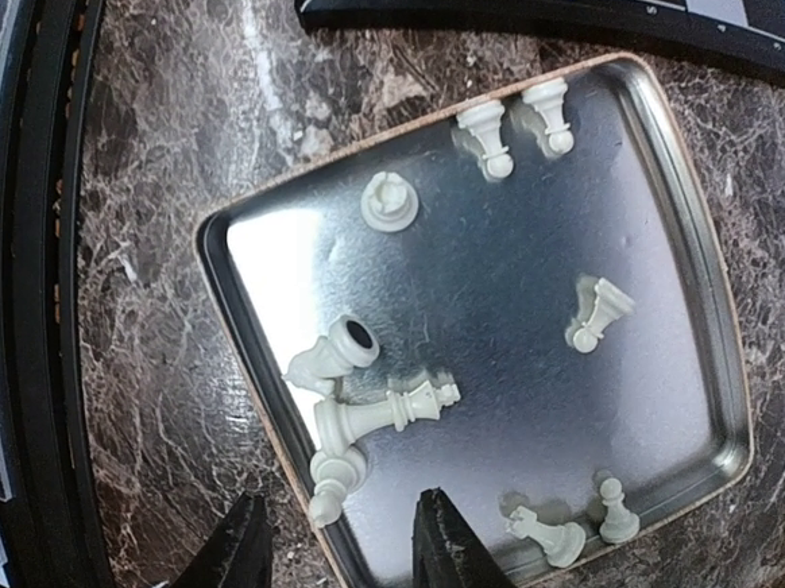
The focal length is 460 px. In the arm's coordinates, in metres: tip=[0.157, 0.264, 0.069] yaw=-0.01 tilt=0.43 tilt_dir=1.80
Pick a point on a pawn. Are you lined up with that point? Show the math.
Pawn: pixel (621, 525)
Where the gripper would land: (358, 440)
Offset right in the picture ≈ 0.096 m
Offset up in the picture ≈ -0.041 m
Picture right, in the arm's axes = (cos(yaw), sin(yaw)) = (cos(-0.01), sin(-0.01)) = (1.000, -0.010)
Picture up, in the arm's axes = (-sin(yaw), cos(yaw)) = (0.010, 1.000)
Move = offset right · picture right + offset up · picture up = 0.096 · (1.000, -0.010) + (-0.041) · (0.010, 1.000) = (0.096, -0.042) m
Target = tip + move = (0.157, 0.264) + (0.096, -0.042) = (0.253, 0.222) m
Length of the move = √(0.096² + (-0.042)²) = 0.105 m
Lined up (within 0.02 m)? 0.105 ≥ 0.02, so no
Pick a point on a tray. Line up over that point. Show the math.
Tray: pixel (466, 296)
Where the gripper would land: (358, 440)
Offset right in the picture ≈ 0.034 m
Offset up in the picture ≈ 0.043 m
Picture right, in the arm's axes = (cos(yaw), sin(yaw)) = (cos(-0.01), sin(-0.01)) = (1.000, -0.010)
Picture up, in the arm's axes = (-sin(yaw), cos(yaw)) = (0.010, 1.000)
Move = offset right · picture right + offset up · picture up = 0.034 · (1.000, -0.010) + 0.043 · (0.010, 1.000) = (0.034, 0.043) m
Target = tip + move = (0.157, 0.264) + (0.034, 0.043) = (0.191, 0.307) m
Length of the move = √(0.034² + 0.043²) = 0.055 m
Lined up already (within 0.02 m)? 0.055 ≥ 0.02, so no
